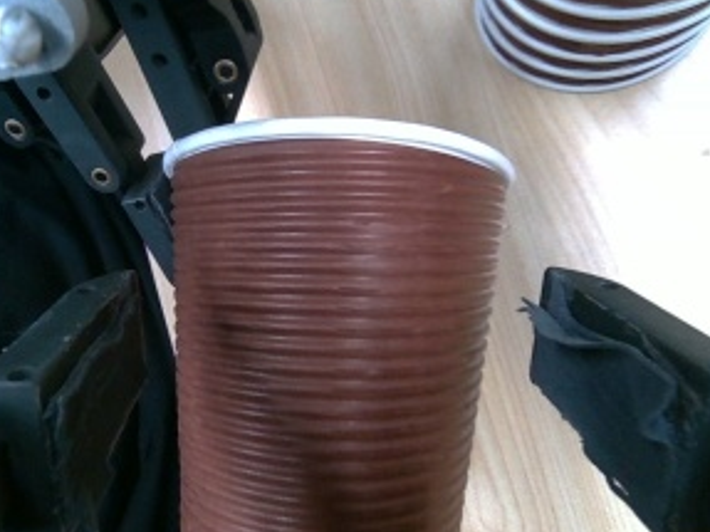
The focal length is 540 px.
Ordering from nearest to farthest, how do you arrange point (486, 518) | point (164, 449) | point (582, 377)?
1. point (582, 377)
2. point (486, 518)
3. point (164, 449)

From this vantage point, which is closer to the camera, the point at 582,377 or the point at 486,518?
the point at 582,377

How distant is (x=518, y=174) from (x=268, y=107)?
0.380 feet

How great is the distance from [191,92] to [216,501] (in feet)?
0.285

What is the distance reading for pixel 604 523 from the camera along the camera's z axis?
0.213 meters

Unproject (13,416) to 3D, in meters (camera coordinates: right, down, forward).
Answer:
(-0.039, 0.017, 0.057)

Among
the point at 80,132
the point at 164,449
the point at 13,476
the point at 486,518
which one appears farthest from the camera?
the point at 164,449

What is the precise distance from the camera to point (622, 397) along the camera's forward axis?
8.1cm

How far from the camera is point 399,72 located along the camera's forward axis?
24.2 cm

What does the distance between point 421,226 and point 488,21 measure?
15.2 cm

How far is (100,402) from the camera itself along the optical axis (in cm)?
7.1

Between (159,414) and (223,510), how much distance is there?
19.8 cm

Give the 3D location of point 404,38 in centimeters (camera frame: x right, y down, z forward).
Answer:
(2.1, -10.2, 24.2)

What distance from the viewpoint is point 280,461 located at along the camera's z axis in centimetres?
10.2

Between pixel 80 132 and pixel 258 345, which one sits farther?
pixel 80 132

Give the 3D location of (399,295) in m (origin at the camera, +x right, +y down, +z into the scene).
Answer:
(0.008, 0.006, 0.103)

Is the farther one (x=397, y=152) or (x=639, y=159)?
(x=639, y=159)

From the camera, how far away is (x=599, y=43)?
18.5cm

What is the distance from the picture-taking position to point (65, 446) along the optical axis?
0.203ft

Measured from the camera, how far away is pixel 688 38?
190 mm

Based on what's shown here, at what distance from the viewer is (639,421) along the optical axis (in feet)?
0.257

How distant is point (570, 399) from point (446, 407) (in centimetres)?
2.6

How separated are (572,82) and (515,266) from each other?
7.3 centimetres
